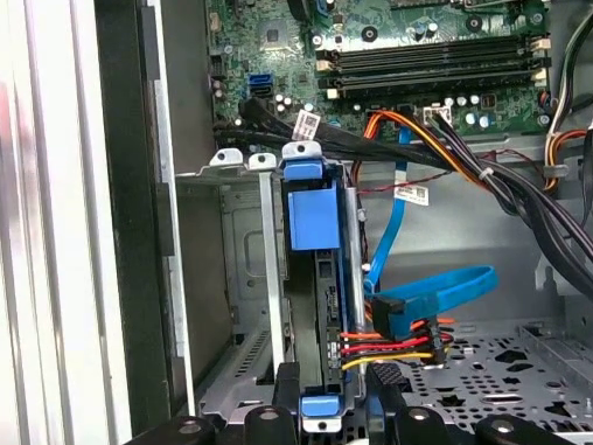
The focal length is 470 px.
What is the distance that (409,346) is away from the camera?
0.213 metres

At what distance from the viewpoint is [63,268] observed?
0.392 m

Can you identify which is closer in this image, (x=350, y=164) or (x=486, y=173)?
(x=486, y=173)

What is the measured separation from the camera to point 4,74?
0.387 m

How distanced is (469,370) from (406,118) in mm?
164

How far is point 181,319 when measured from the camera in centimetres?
20.4

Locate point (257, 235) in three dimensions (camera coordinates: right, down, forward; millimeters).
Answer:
(-30, 10, 366)

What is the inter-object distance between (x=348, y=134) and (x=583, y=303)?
0.647 feet

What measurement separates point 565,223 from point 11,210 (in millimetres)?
416

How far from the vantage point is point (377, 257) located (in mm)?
292

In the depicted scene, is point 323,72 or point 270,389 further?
point 323,72

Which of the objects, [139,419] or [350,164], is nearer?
[139,419]

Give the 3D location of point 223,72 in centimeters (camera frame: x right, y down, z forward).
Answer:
(-5.4, -11.0, 33.9)

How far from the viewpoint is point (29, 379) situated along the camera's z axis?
401 mm

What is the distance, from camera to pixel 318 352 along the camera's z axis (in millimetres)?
214

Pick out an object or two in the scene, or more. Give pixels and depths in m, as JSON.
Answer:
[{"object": "disk", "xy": [311, 227], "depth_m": 0.206}]

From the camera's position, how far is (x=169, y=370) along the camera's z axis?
20.3cm

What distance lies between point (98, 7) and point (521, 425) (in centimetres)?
21.2
